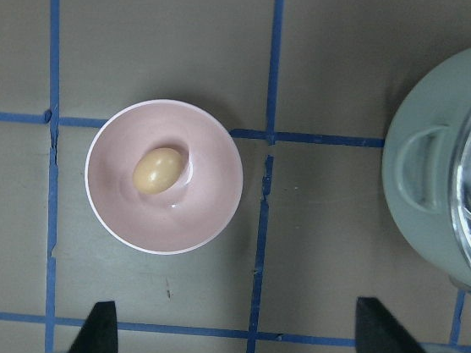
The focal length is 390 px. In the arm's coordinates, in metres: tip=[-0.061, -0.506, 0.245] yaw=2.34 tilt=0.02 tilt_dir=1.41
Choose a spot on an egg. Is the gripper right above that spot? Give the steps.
Egg: pixel (158, 171)
Spot straight below the gripper: (212, 190)
Error right in the image ≈ -0.054 m
Error up in the image ≈ 0.025 m
Image right, in the arm's axes = (cos(yaw), sin(yaw)) = (cos(2.34), sin(2.34)) = (-0.696, 0.718)
Image up, in the arm's axes = (-sin(yaw), cos(yaw)) = (-0.718, -0.696)
Move = error right × image right + error up × image up = -0.054 × (-0.696, 0.718) + 0.025 × (-0.718, -0.696) = (0.020, -0.056) m
Goal = tip + move = (-0.061, -0.506) + (0.020, -0.056) = (-0.041, -0.562) m
Length of the move = √(0.020² + (-0.056)²) = 0.059 m
Lined up (within 0.02 m)? 0.059 ≥ 0.02, so no
